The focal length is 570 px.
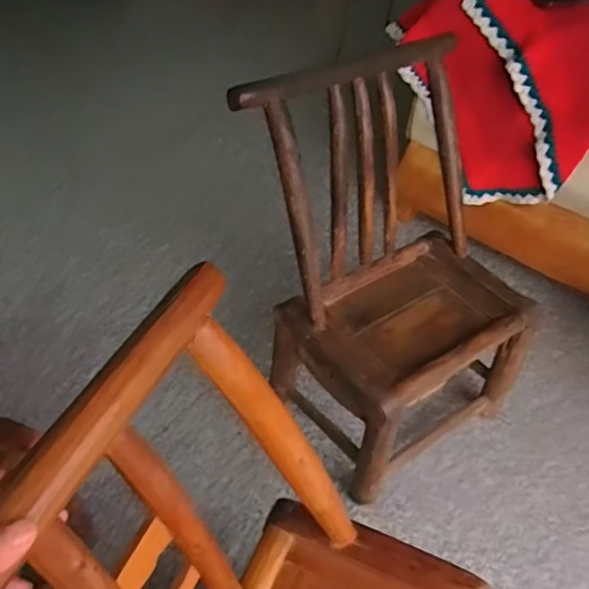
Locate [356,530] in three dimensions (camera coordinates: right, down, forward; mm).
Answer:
(69, 262, 632)

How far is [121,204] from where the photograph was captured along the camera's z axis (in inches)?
58.32

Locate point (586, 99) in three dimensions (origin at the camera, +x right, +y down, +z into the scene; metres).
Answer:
(0.529, -0.353, 1.030)

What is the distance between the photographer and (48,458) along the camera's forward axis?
349 millimetres

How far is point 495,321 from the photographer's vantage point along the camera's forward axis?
2.943ft

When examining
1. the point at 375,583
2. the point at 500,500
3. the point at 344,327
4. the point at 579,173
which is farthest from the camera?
the point at 579,173

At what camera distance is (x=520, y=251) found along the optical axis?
1.285m

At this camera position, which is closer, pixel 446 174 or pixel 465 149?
pixel 446 174

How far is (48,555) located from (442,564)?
0.431 m

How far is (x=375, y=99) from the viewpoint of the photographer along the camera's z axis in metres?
0.849

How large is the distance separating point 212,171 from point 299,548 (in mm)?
1274

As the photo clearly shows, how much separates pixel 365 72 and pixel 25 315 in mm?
849

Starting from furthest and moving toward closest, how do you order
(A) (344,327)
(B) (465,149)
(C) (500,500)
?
(B) (465,149), (C) (500,500), (A) (344,327)

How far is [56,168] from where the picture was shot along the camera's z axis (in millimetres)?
1649

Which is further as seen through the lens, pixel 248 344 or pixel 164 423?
pixel 248 344

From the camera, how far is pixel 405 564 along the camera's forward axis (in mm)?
616

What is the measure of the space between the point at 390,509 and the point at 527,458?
11.08 inches

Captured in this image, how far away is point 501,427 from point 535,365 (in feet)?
0.630

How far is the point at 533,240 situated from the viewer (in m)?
1.245

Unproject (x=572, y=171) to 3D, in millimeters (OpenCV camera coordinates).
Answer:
(535, -237, 1094)

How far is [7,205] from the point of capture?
1390 millimetres

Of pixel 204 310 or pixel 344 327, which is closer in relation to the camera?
pixel 204 310

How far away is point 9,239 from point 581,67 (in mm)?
1250
